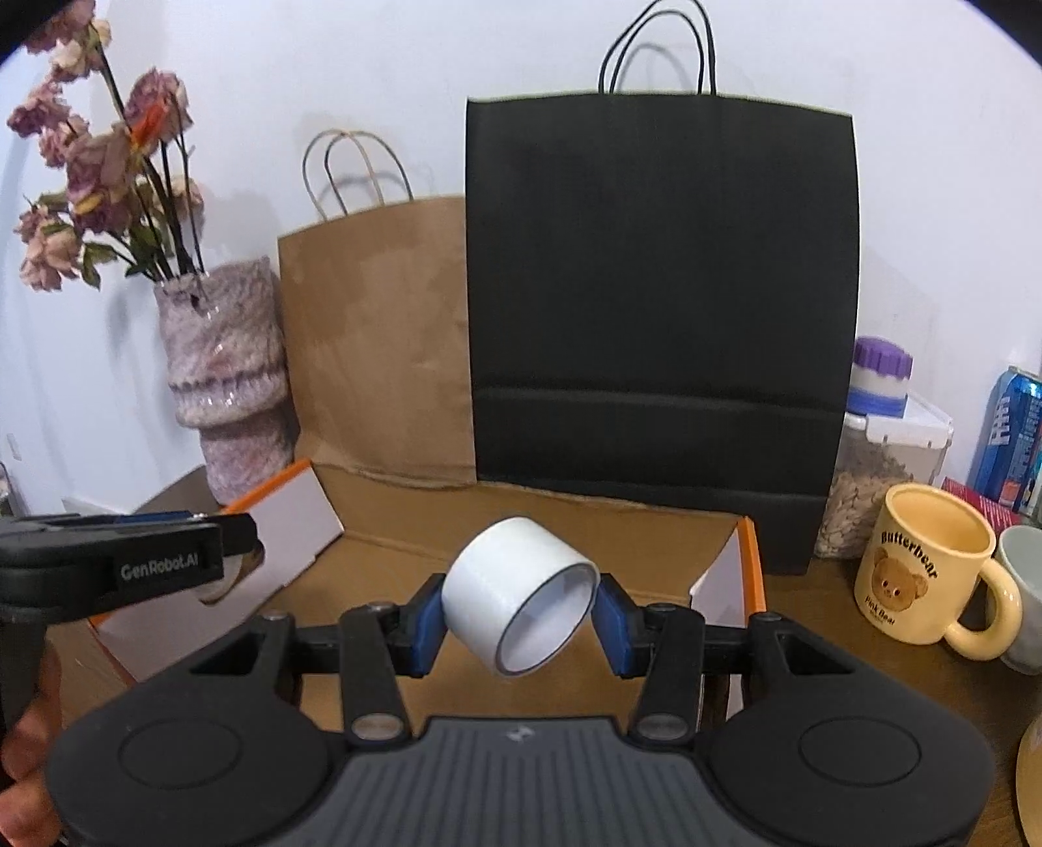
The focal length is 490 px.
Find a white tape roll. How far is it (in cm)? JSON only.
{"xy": [519, 592], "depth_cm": 11.4}
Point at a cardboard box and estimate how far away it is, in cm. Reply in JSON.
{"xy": [399, 536], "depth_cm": 37.0}
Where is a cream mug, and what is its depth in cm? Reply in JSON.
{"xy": [931, 545], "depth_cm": 21.2}
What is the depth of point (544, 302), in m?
0.292
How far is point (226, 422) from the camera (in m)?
0.391
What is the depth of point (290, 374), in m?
0.434
